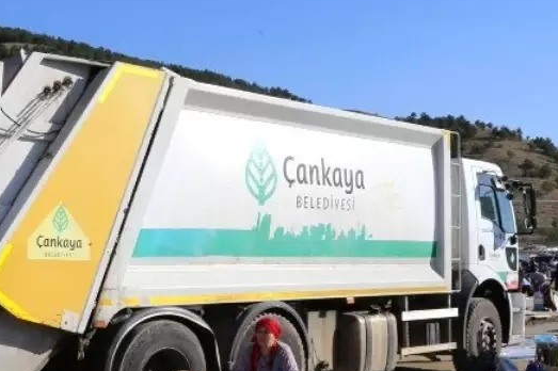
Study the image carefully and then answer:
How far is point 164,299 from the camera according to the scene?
7.74m

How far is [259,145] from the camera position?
8.85 metres

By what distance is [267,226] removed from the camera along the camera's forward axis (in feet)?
29.0

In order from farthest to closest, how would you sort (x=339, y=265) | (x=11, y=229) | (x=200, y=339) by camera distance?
1. (x=339, y=265)
2. (x=200, y=339)
3. (x=11, y=229)

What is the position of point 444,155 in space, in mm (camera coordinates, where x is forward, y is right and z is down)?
(11575, 1936, -361)

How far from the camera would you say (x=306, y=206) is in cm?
934

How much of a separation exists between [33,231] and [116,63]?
157 cm

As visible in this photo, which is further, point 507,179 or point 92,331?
point 507,179

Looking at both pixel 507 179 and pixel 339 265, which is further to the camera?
pixel 507 179

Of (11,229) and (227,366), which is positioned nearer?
(11,229)

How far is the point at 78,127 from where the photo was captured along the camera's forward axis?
278 inches

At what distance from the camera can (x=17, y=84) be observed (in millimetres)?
6817

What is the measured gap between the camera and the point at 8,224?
6657 mm

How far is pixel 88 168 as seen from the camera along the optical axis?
23.4ft

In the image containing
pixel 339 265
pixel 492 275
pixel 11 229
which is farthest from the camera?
pixel 492 275

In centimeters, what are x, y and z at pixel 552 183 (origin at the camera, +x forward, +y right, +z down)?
(7026, 1924, -13)

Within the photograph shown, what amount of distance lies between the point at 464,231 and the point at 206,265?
15.6 ft

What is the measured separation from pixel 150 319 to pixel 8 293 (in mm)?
1372

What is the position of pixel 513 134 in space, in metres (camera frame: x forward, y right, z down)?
(81.56, 19.27, -4.21)

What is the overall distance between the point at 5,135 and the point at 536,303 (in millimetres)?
22582

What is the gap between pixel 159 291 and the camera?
772cm

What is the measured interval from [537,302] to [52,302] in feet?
73.0

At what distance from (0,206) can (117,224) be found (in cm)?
100
